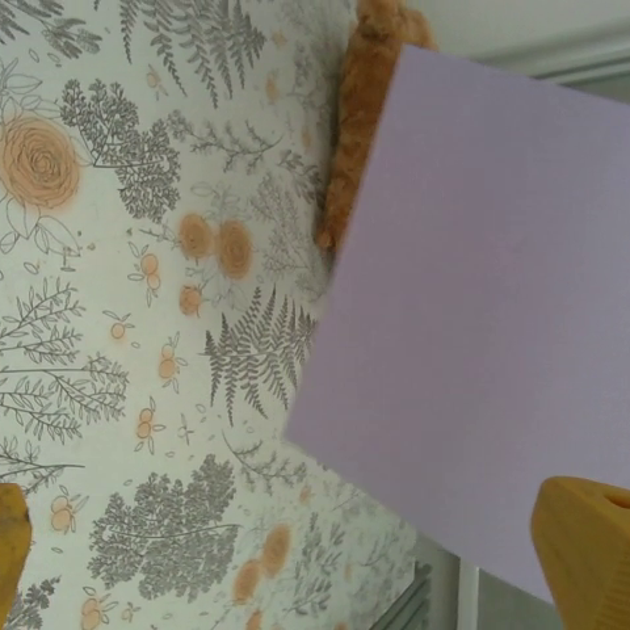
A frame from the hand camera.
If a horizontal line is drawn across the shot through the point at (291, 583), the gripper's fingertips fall above it.
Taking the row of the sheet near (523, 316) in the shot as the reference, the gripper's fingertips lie below it.
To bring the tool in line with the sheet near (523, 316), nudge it right.
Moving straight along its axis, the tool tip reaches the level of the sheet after 5 inches.
